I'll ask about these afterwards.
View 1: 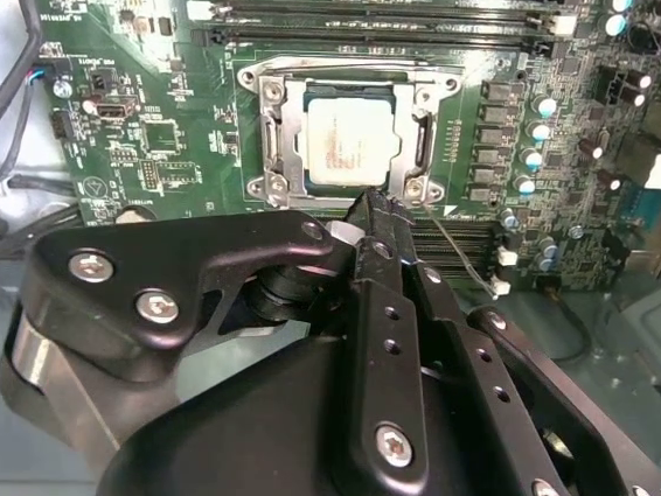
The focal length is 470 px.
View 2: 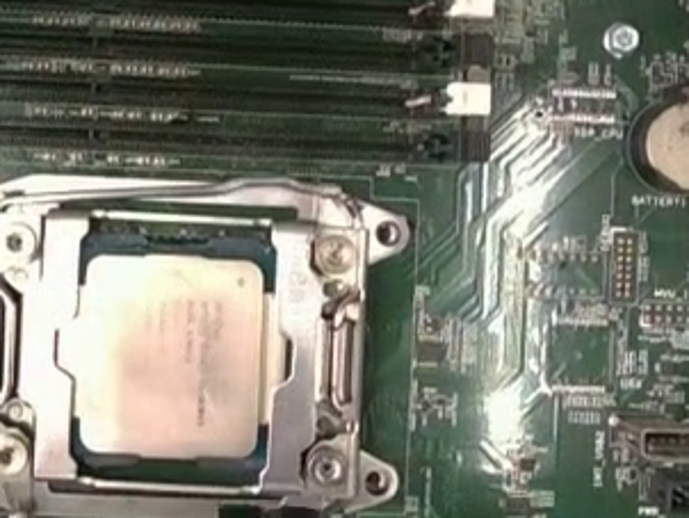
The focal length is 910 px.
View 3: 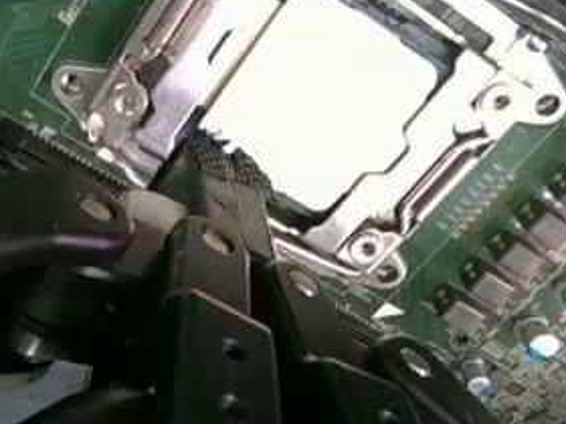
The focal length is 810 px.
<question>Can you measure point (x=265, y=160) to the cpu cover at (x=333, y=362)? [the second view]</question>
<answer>around 46 millimeters</answer>
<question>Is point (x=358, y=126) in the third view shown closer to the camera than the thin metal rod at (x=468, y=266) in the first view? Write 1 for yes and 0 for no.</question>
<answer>1</answer>
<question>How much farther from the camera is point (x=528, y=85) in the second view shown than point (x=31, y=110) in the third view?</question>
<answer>29 millimeters</answer>
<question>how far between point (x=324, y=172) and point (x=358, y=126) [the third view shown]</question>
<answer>around 13 millimeters</answer>
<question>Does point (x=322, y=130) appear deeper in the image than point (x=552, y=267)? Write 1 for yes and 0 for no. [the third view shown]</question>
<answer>0</answer>
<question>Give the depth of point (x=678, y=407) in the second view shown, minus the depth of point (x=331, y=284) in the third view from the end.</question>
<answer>110 millimeters</answer>
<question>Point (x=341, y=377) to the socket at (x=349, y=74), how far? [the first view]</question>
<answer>around 165 millimeters</answer>
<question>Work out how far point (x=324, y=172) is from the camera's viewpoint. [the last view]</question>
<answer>around 190 millimeters</answer>
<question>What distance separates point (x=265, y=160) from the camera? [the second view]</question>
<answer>around 201 millimeters</answer>
